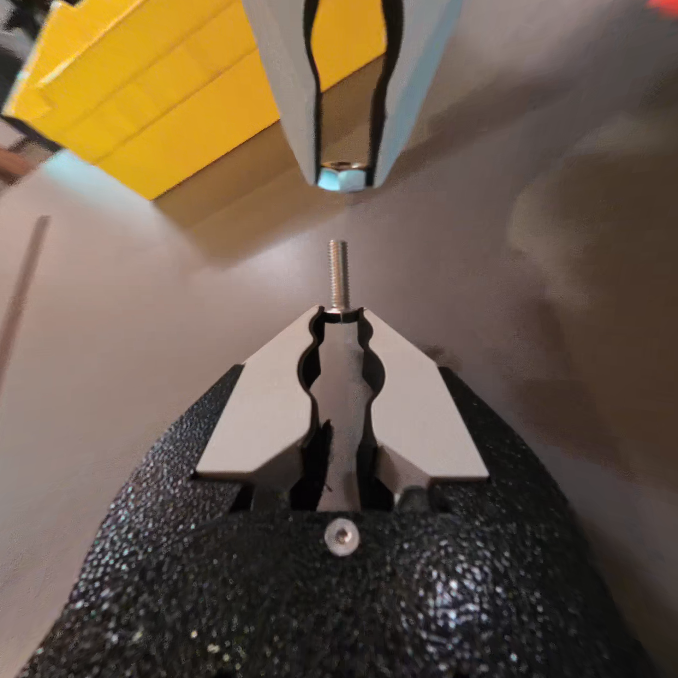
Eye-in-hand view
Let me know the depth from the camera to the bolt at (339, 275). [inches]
5.1
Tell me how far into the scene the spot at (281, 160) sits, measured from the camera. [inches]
9.6
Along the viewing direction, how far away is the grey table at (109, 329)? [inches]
9.9
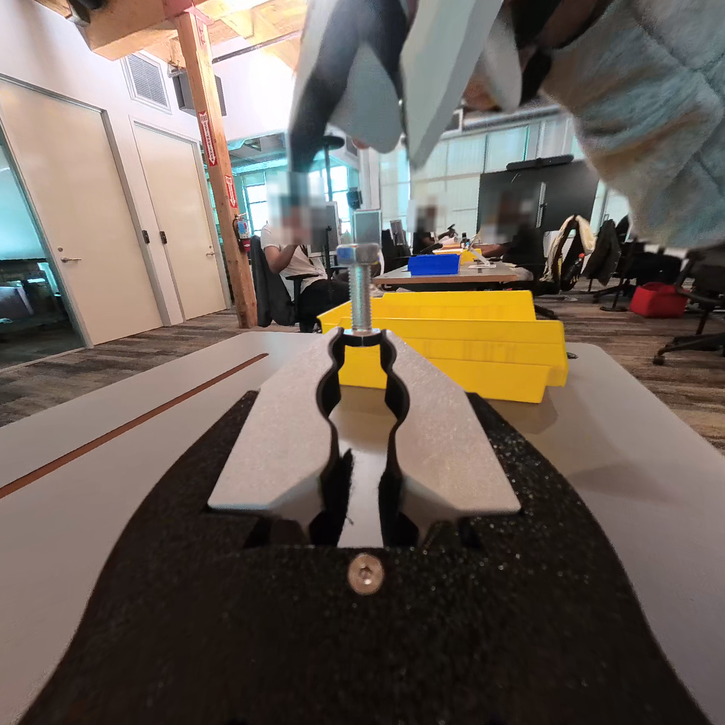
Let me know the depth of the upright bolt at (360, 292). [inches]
5.1
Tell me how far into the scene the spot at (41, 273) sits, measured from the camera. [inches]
117.1
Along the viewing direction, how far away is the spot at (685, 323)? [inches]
111.5
